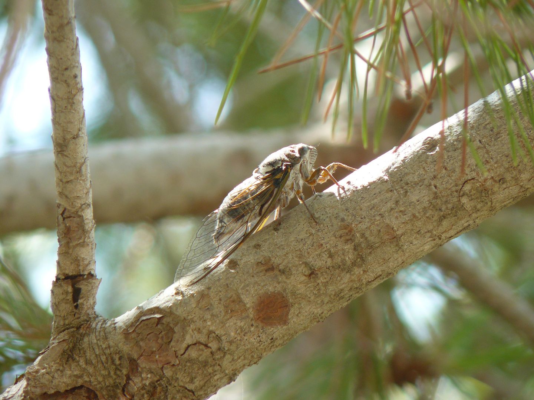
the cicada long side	38 millimeters
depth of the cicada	107 millimeters
